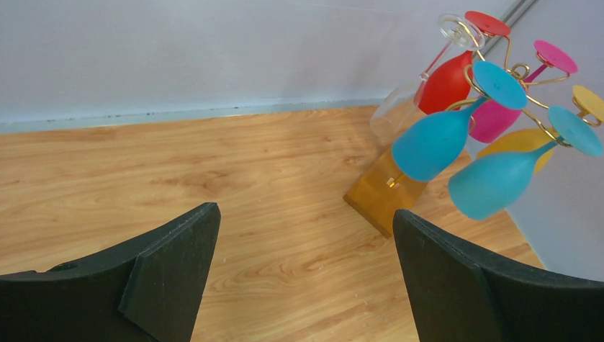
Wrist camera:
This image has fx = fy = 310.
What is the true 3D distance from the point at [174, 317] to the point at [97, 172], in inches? 19.9
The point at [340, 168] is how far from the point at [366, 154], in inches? 3.4
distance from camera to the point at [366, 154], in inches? 28.0
